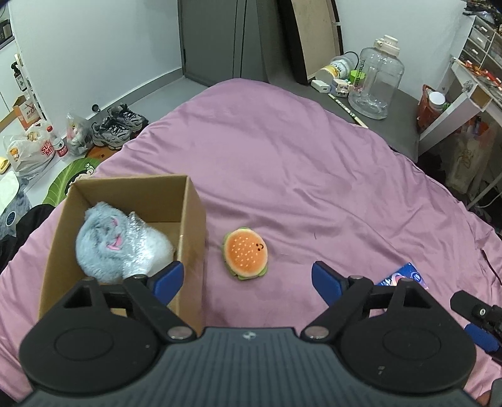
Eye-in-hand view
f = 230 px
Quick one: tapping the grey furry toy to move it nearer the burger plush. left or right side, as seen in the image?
left
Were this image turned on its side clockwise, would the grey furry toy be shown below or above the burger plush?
above
